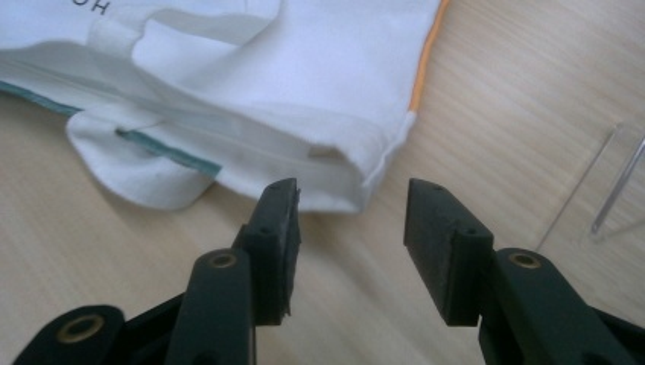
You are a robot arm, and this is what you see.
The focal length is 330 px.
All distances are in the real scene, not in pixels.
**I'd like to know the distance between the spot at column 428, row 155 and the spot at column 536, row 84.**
9.3 cm

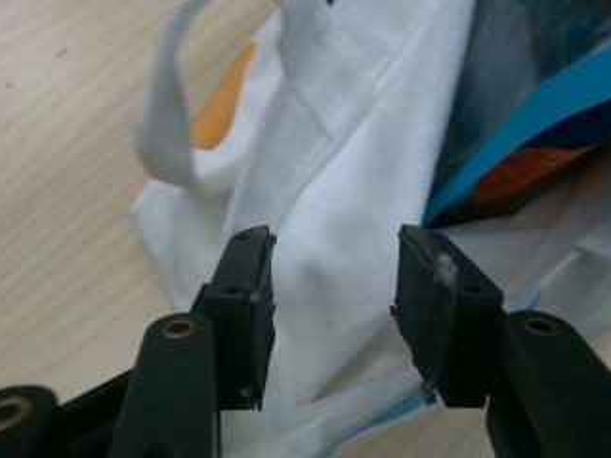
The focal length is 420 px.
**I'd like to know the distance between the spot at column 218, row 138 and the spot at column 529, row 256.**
14.1 cm

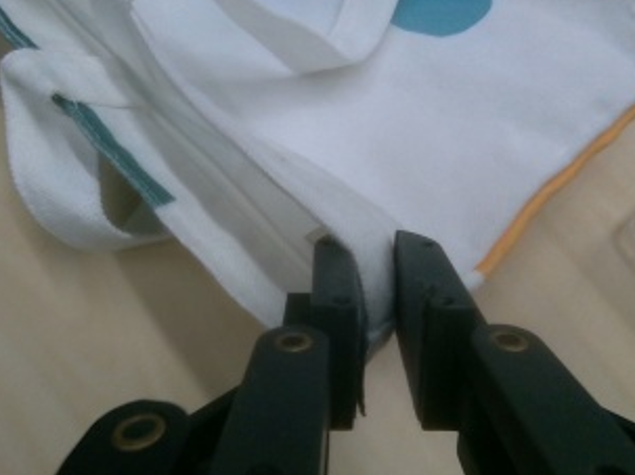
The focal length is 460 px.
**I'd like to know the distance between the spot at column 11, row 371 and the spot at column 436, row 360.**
12.8 cm

